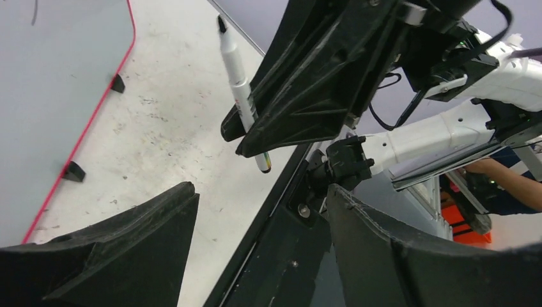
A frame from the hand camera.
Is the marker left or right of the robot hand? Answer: left
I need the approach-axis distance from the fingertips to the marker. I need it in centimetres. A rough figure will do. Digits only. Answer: 4
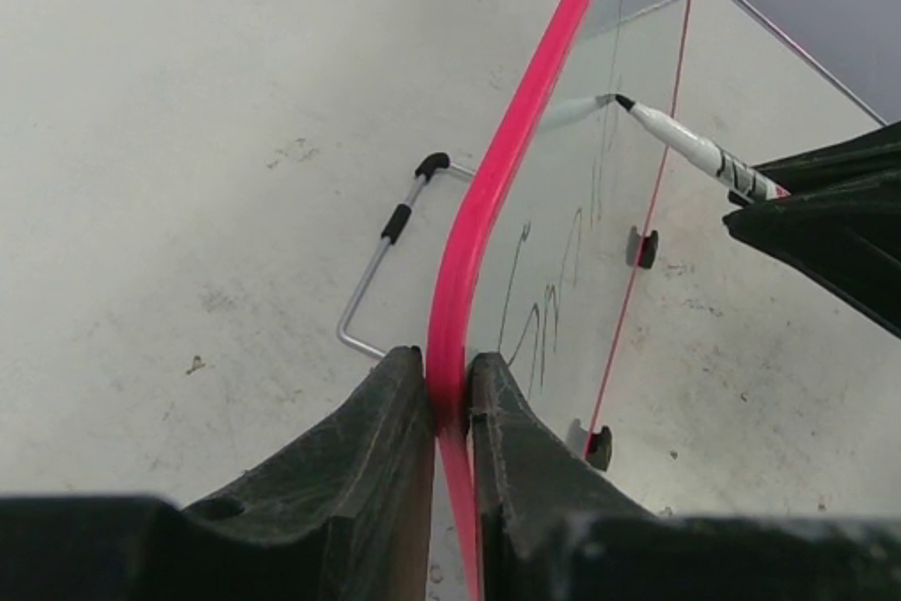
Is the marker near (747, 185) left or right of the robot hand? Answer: right
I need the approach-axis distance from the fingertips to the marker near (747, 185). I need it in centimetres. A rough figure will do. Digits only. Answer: 12
